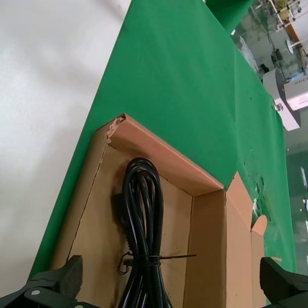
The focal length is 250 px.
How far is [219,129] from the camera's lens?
1.572ft

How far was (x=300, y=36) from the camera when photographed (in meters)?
4.760

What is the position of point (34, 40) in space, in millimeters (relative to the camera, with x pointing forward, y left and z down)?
(240, 114, -108)

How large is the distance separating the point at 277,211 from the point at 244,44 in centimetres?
334.1

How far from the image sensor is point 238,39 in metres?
3.199

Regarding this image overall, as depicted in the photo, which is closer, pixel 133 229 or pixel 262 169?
pixel 133 229

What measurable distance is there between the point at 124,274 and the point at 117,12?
0.327m

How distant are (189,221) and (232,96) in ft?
1.101

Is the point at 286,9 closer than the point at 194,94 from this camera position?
No

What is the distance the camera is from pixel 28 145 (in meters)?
0.211

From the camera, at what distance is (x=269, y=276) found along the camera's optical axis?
0.130 m

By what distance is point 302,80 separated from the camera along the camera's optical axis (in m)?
2.812

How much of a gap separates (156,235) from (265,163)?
0.454 metres

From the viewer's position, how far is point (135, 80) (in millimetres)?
337

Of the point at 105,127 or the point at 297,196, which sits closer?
the point at 105,127

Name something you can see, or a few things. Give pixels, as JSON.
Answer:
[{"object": "cable", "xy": [142, 218]}]

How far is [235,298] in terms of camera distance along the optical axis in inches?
12.17

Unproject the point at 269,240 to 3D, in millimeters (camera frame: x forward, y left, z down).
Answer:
(504, -234, 176)
